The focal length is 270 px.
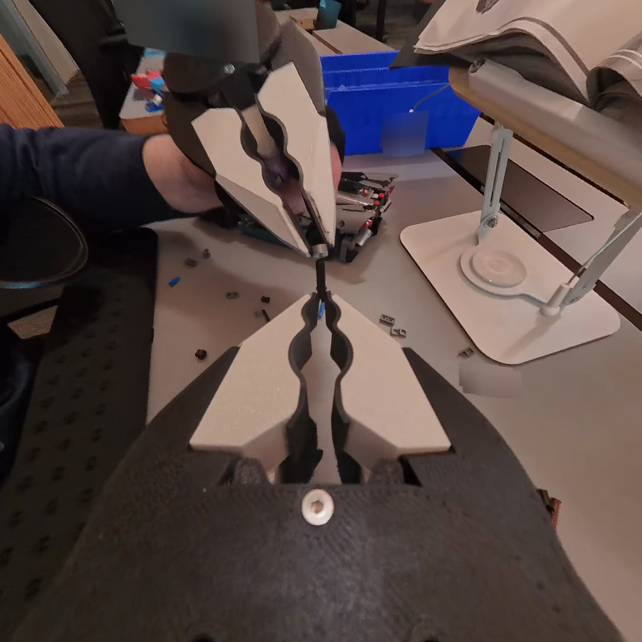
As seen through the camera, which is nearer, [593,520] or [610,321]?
[593,520]

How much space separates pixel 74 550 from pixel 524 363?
391 mm

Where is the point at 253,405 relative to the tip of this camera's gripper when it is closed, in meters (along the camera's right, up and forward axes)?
(-0.019, -0.038, -0.079)

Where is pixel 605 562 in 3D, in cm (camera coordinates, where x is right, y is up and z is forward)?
(19.4, -16.4, 18.3)

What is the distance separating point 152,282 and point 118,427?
17.7 centimetres

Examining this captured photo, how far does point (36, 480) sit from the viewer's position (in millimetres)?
201

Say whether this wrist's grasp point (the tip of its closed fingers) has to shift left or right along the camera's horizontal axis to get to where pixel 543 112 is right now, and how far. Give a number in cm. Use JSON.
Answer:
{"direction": "right", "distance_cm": 15.5}

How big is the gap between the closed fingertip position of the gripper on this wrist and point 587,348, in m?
0.30

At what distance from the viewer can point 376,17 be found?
10.589ft

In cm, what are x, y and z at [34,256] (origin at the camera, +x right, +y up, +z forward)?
(-25.8, 5.8, 24.3)

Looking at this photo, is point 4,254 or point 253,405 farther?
point 4,254

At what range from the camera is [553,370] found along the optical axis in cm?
26.2

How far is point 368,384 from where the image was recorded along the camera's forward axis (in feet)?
0.26

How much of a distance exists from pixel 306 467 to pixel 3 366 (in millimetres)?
281

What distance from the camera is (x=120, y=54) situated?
0.87 meters

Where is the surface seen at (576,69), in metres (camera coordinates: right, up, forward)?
(0.159, 0.157, 0.168)

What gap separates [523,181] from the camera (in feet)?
1.48

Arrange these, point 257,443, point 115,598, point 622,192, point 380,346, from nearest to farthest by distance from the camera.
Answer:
point 115,598, point 257,443, point 380,346, point 622,192

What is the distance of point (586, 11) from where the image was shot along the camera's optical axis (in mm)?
161

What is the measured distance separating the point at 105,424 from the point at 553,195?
0.65 m

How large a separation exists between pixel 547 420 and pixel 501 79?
0.29m

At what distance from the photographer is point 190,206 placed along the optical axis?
27.5 centimetres

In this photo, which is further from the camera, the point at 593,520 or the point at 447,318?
the point at 447,318

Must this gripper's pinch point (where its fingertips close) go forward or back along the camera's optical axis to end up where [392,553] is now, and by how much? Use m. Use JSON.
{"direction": "back", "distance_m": 0.109}

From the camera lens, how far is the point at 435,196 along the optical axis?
433mm

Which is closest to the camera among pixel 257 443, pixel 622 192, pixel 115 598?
pixel 115 598
